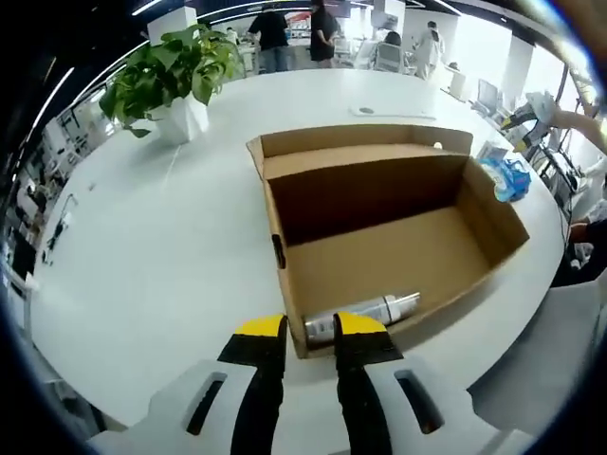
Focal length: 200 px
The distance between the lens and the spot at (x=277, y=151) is 309mm.
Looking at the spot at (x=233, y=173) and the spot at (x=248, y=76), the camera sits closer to the spot at (x=233, y=173).
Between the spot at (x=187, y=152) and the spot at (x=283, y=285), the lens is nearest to the spot at (x=283, y=285).
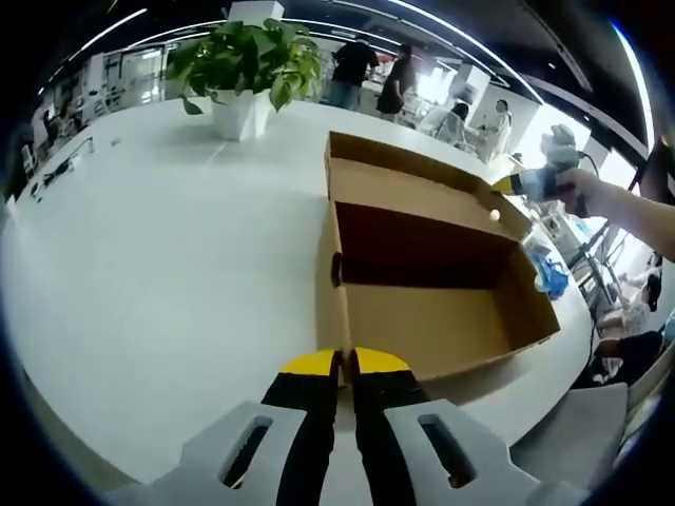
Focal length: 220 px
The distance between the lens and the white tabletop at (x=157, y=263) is 192mm.
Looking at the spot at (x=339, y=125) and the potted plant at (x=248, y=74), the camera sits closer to the potted plant at (x=248, y=74).
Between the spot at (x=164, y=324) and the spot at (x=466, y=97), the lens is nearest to the spot at (x=164, y=324).
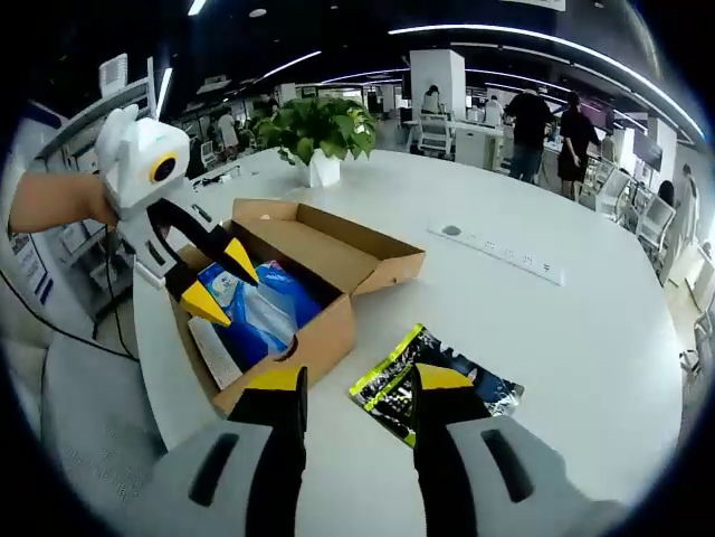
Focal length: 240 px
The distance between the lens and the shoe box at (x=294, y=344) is 184mm.
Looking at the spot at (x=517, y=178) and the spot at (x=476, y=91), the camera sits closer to the spot at (x=517, y=178).
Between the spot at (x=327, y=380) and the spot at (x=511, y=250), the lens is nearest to the spot at (x=327, y=380).
